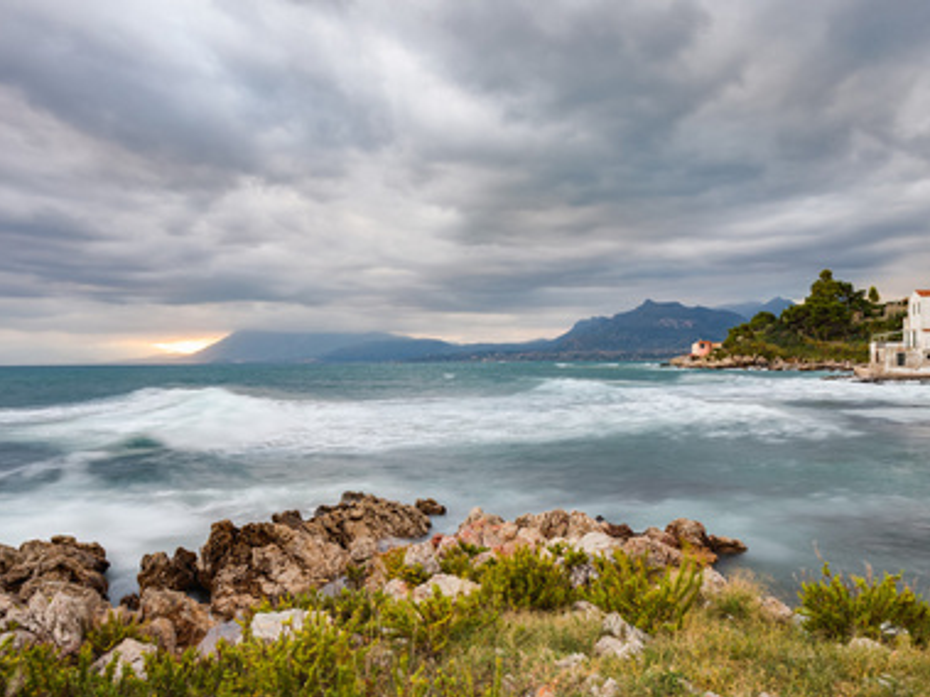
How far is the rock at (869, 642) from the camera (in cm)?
501.2
